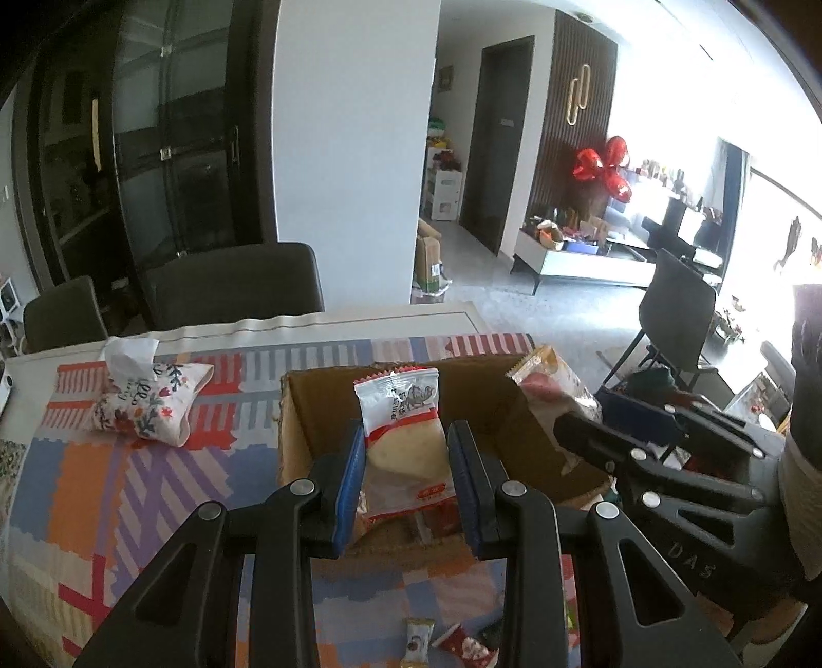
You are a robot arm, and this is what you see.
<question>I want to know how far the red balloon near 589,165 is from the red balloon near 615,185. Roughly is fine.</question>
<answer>25 centimeters</answer>
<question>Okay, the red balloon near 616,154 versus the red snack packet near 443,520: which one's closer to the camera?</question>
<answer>The red snack packet</answer>
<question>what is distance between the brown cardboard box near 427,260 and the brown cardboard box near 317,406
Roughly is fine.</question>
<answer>127 centimeters</answer>
